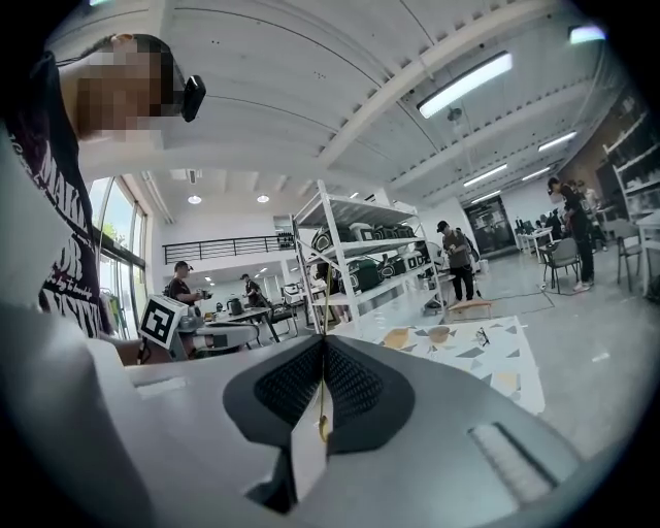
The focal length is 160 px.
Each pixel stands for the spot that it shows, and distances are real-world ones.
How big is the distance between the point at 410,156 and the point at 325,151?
164.1cm

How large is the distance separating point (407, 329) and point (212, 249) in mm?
7404

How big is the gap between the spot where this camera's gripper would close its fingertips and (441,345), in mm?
813

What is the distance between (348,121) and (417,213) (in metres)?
1.740

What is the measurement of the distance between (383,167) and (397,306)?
2.427 m

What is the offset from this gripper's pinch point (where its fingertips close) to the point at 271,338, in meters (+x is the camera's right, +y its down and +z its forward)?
(-1.096, 1.507, 2.665)

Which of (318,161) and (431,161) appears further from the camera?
(431,161)

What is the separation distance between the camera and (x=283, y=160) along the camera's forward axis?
169.1cm

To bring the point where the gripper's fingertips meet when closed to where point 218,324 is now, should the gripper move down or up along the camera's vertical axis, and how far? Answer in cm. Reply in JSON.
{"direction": "down", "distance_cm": 6.5}

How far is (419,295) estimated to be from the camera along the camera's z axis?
6.894 feet

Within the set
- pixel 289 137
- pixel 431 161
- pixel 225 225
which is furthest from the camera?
pixel 225 225

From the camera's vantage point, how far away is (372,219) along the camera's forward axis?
205.0cm

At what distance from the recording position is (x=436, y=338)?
25.04 inches

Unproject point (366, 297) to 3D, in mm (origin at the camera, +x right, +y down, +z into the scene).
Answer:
(299, 292, 1159)

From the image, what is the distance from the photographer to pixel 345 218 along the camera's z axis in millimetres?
1769

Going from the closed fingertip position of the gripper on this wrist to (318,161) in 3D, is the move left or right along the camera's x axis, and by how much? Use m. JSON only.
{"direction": "left", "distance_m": 0.129}

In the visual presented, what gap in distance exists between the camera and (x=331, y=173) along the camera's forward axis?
210.5cm

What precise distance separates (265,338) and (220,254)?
4966mm

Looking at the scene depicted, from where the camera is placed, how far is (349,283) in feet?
3.571

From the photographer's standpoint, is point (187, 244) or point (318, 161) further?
point (187, 244)

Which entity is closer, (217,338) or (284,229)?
(217,338)

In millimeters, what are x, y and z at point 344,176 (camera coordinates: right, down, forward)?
(269, -1299, 2262)

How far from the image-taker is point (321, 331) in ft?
4.766

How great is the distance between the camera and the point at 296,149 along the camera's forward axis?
176.4 centimetres

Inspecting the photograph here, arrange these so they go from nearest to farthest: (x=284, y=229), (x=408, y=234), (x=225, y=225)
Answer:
(x=408, y=234) → (x=225, y=225) → (x=284, y=229)

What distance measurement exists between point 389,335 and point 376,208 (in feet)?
4.309

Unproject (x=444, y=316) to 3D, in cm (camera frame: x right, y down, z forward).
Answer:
(204.0, 98.5, 224.7)
